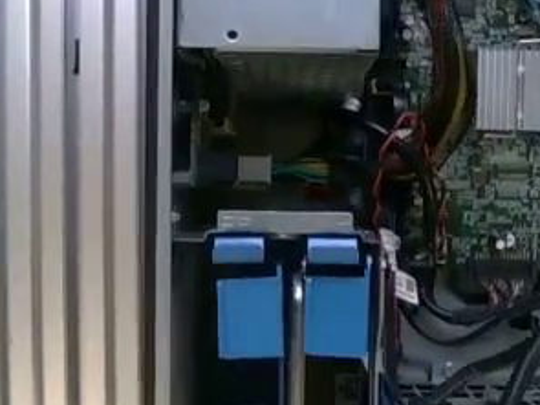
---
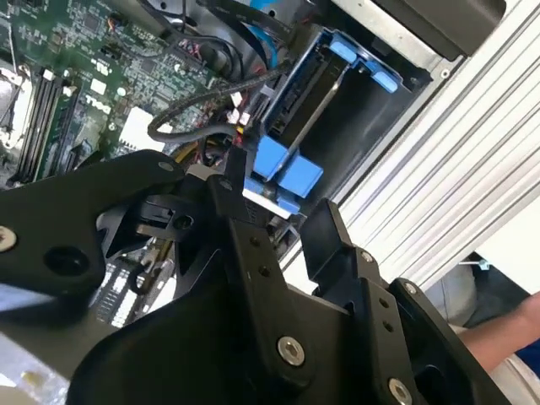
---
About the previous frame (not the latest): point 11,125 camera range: 38.6 centimetres.
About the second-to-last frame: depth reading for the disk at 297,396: 24.5 centimetres.
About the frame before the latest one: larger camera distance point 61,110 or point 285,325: Point 61,110.
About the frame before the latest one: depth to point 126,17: 38.7 centimetres.
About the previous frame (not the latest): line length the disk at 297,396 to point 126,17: 23.2 centimetres.
